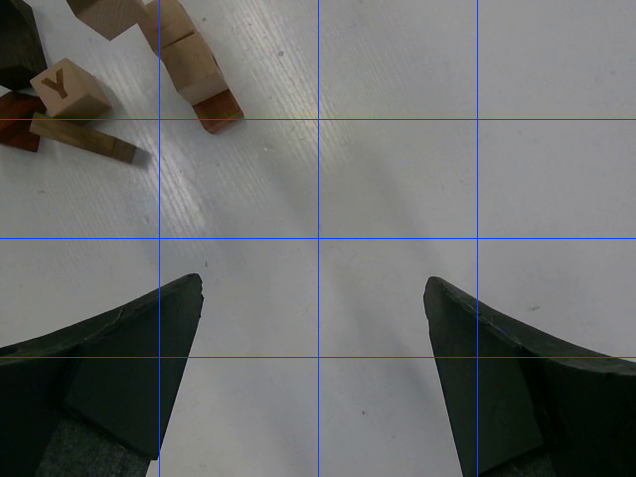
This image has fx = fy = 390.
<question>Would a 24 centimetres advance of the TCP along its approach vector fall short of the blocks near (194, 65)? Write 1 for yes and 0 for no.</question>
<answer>0</answer>
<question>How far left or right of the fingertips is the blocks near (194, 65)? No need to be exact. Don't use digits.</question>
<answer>Left by eight centimetres</answer>
